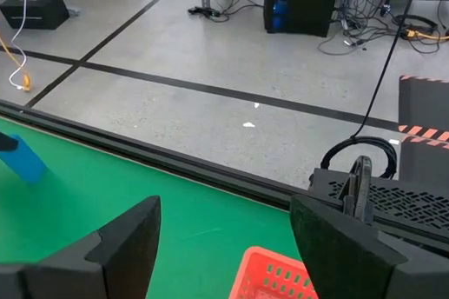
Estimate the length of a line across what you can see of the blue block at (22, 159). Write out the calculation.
Real span ≈ 3.1 cm
Endpoints: (13, 170), (31, 150)
Apparent span = sqrt((31 - 13)^2 + (170 - 150)^2) = 27 px
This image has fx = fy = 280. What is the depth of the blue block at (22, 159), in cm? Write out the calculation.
Distance from the camera = focal length * real span / apparent span = 280 * 3.1 / 27 = 32.1 cm
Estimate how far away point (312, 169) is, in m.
1.370
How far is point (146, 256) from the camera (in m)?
0.085
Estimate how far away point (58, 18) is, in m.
2.625
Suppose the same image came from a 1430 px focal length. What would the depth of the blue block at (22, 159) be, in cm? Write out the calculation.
Distance from the camera = focal length * real span / apparent span = 1430 * 3.1 / 27 = 164.2 cm
